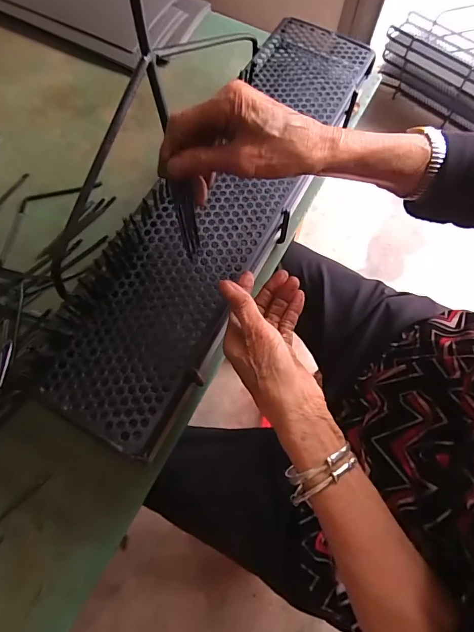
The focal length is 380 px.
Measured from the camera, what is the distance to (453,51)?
4.015ft

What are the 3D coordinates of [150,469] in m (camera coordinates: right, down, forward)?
(-0.090, 0.160, 0.418)

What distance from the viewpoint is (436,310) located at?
50.5 centimetres

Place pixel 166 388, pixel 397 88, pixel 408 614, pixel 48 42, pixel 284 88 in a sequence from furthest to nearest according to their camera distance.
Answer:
pixel 397 88 > pixel 48 42 > pixel 284 88 > pixel 166 388 > pixel 408 614

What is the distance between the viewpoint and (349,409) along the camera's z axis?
459mm

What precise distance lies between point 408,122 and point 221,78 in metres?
1.15

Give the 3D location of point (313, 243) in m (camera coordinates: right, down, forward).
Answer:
(0.250, -0.239, 1.227)

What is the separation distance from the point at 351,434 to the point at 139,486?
0.762ft

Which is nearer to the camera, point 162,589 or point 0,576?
point 0,576

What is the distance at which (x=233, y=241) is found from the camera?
0.41m

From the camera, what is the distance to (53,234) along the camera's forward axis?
515mm

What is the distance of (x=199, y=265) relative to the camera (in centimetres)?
40.2

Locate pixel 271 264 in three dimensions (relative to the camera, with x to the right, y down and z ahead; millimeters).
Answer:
(45, -70, 499)

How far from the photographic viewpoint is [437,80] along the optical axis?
1246 mm

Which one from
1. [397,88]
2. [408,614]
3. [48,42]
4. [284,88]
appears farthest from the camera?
[397,88]

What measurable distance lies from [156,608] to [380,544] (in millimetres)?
836

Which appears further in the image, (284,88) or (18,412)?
(284,88)

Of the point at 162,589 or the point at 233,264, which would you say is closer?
the point at 233,264

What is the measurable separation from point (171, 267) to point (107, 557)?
296 mm

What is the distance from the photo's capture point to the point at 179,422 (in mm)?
421

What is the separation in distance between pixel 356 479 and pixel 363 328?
261mm

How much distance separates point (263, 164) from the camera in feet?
0.94

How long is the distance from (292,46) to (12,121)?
0.44 metres
